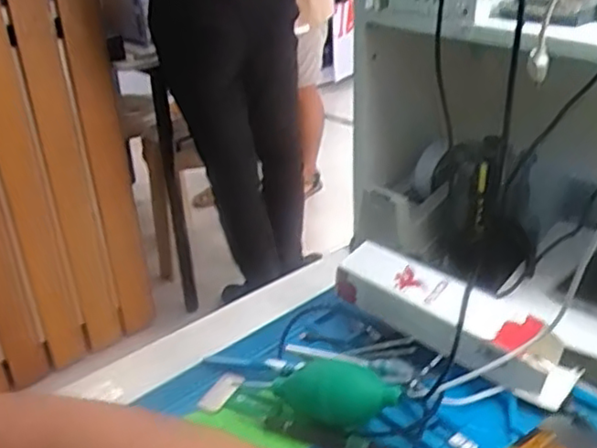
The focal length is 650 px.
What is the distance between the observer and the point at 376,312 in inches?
23.07

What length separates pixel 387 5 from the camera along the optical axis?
0.608 metres

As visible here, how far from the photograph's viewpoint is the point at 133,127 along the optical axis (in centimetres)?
228.7

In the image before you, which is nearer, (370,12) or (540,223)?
(370,12)

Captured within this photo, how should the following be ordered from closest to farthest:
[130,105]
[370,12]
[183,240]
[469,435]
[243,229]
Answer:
[469,435] → [370,12] → [243,229] → [183,240] → [130,105]

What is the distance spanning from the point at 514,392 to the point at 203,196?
85.45 inches

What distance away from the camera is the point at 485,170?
616mm

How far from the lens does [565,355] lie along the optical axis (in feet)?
1.733

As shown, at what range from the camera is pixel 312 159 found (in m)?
2.434

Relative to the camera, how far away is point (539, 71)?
39.1 centimetres

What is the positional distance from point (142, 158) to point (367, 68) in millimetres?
1686

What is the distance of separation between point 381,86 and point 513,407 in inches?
13.83

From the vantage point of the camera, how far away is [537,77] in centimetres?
39.4

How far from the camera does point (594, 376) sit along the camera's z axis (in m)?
0.525

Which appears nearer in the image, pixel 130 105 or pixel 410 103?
pixel 410 103

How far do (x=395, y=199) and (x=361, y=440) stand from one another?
28.1 cm

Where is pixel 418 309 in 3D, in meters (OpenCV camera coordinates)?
(0.102, 0.073, 0.553)

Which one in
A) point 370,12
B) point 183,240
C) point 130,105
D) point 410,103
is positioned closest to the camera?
point 370,12

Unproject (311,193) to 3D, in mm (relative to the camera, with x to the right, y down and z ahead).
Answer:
(52, -125, 2654)

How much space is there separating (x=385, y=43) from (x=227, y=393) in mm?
368

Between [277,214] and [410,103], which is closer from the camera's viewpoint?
[410,103]

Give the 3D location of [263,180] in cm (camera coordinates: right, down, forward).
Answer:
(-9.0, -11.2, 169.3)

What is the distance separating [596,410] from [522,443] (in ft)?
0.243
